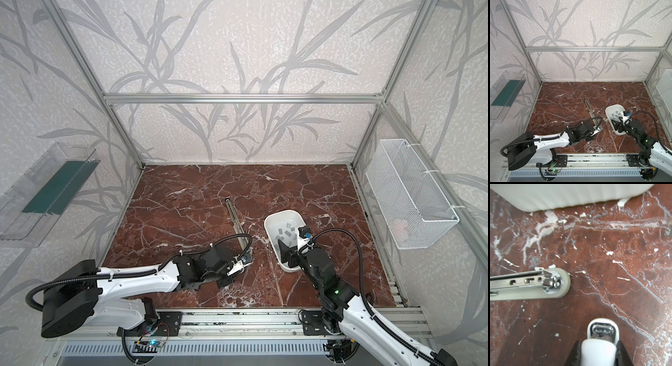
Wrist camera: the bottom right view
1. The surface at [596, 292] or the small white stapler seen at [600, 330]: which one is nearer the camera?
the small white stapler seen at [600, 330]
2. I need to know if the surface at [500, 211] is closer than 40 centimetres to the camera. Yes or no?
yes
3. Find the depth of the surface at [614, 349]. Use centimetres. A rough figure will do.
7 centimetres
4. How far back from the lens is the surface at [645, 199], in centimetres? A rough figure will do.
15 centimetres
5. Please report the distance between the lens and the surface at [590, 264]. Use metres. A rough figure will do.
0.16 metres
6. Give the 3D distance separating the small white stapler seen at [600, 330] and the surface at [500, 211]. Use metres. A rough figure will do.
0.25 metres
